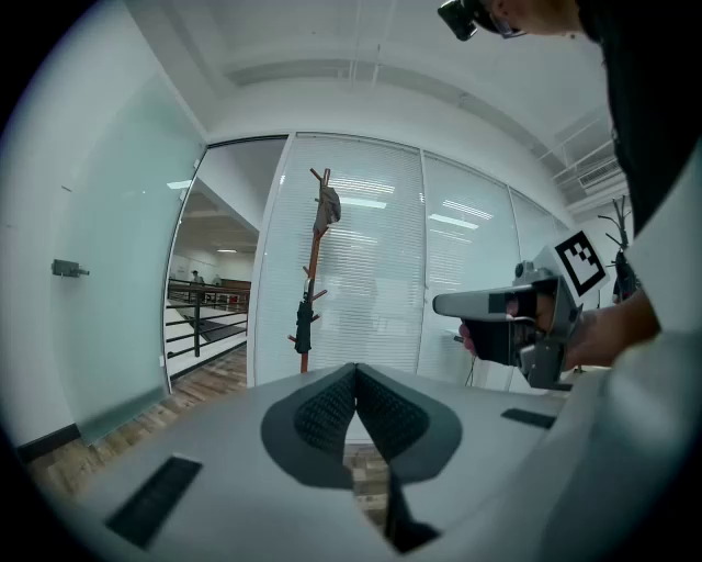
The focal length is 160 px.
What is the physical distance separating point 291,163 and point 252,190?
189.9 cm

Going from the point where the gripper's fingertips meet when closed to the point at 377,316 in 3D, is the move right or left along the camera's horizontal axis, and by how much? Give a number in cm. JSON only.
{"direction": "right", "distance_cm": 14.9}

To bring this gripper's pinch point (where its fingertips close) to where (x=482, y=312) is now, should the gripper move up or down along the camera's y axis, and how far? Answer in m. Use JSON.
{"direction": "up", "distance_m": 0.022}

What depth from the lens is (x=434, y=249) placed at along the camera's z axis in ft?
3.334

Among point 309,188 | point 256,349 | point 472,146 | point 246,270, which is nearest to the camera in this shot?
point 256,349

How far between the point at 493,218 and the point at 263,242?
1.762 m

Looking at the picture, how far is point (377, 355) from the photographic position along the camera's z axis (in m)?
0.935

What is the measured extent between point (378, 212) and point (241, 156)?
167.8cm

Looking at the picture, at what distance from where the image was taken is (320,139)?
105.4 centimetres

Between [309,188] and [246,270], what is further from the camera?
[246,270]

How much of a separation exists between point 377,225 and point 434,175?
2.253ft

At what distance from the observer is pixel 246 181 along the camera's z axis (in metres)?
2.069

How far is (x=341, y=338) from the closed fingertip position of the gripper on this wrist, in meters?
0.872

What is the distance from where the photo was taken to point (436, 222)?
1.040 m

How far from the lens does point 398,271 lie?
0.990 meters

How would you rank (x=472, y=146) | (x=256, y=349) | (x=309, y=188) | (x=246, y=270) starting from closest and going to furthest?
1. (x=256, y=349)
2. (x=309, y=188)
3. (x=472, y=146)
4. (x=246, y=270)

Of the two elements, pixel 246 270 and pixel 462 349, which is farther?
pixel 246 270

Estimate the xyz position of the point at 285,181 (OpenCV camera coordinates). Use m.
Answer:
(-0.452, -0.684, 1.000)

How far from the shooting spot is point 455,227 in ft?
3.446

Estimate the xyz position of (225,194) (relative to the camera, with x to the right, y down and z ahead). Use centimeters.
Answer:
(-166.2, -113.6, 173.3)

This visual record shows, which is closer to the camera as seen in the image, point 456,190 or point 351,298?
point 351,298

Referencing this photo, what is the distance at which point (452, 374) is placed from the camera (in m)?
0.955

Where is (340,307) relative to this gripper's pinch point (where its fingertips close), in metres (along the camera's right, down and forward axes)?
(-0.070, 0.106, 0.839)

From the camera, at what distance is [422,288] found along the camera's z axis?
99.0 cm

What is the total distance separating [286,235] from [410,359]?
43.02 inches

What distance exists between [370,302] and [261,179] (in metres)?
2.543

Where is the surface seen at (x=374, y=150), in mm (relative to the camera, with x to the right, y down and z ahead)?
(179, -997, 1074)
